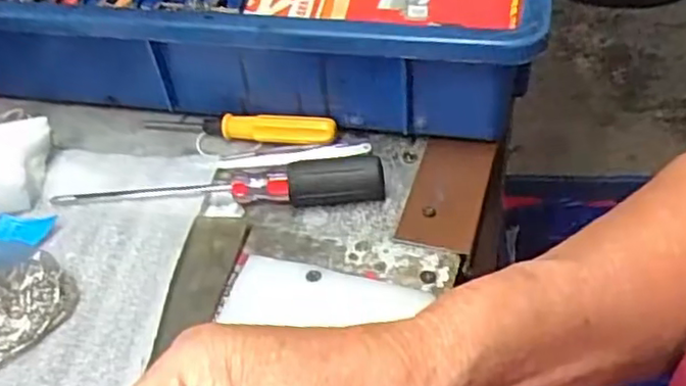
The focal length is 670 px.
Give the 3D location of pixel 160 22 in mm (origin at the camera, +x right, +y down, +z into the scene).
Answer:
(-98, -91, 360)

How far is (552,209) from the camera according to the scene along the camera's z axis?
121.7cm

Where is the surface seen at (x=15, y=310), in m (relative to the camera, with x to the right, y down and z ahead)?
(-0.148, 0.053, 0.304)

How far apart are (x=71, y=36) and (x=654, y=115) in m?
1.367

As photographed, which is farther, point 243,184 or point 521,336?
point 243,184

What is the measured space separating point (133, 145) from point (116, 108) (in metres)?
0.041

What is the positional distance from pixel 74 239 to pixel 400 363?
219mm

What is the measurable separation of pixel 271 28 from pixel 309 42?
0.074 feet

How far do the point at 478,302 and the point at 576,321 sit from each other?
0.119 feet

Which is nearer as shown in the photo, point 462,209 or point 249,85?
point 462,209

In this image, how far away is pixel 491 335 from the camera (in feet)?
0.682

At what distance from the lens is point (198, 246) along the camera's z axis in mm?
338

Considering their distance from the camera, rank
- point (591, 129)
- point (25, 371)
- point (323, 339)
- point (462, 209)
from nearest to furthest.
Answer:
point (323, 339) → point (25, 371) → point (462, 209) → point (591, 129)

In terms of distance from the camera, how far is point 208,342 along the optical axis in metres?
0.188

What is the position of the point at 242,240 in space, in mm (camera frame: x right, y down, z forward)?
(-51, 24, 342)

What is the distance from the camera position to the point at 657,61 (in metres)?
1.622

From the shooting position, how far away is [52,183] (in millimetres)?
374

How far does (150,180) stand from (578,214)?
994 mm

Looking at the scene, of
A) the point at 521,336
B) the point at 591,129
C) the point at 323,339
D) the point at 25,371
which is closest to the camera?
the point at 323,339

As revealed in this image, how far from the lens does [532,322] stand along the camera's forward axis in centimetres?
21.7

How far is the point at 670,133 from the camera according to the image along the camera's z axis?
55.37 inches

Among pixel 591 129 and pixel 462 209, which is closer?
pixel 462 209

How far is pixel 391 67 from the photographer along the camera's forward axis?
34.6 centimetres
